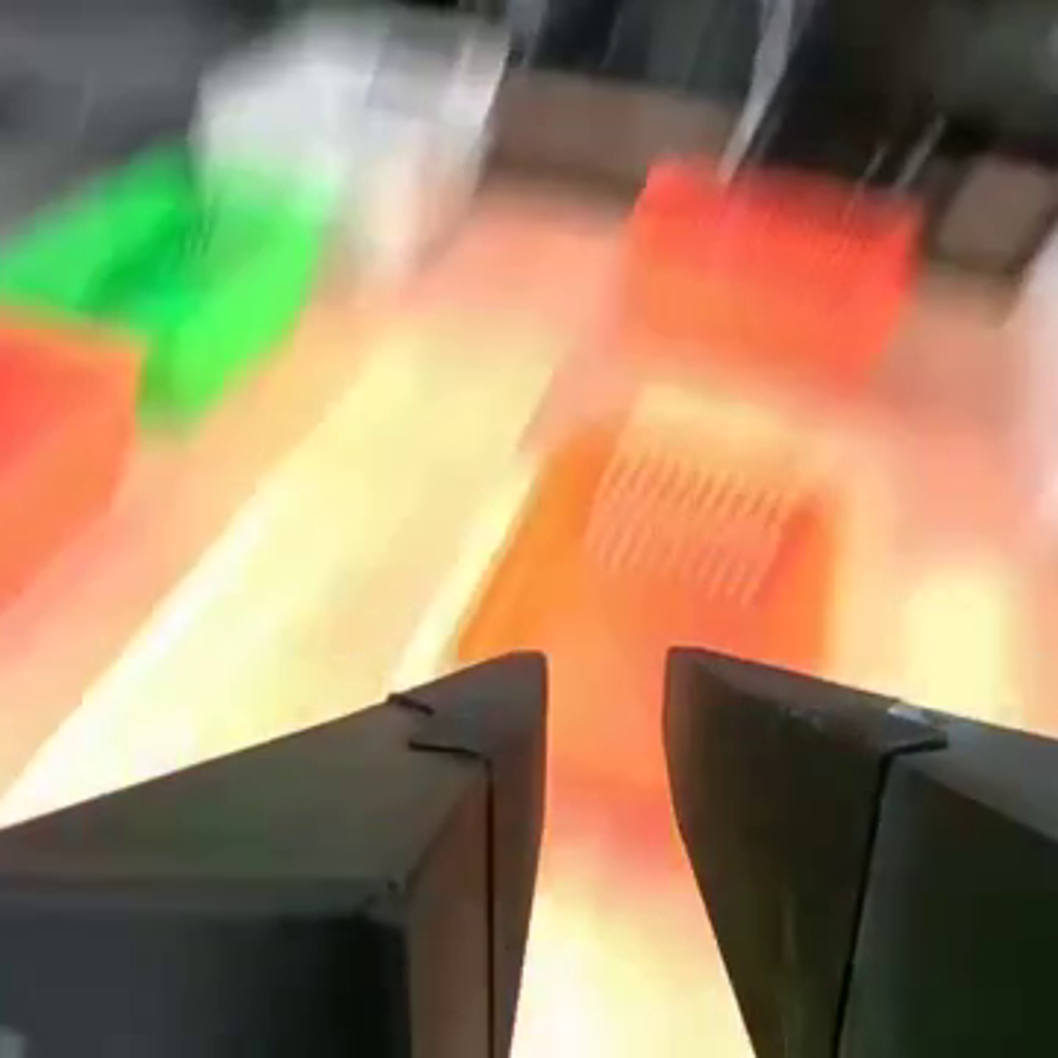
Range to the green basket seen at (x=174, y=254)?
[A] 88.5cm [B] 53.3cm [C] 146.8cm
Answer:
B
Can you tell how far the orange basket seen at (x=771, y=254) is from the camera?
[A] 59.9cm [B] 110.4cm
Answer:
A
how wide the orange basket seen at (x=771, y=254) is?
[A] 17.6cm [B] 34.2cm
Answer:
A
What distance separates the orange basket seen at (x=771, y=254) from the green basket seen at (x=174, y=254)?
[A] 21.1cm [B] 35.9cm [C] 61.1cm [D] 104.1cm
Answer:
B
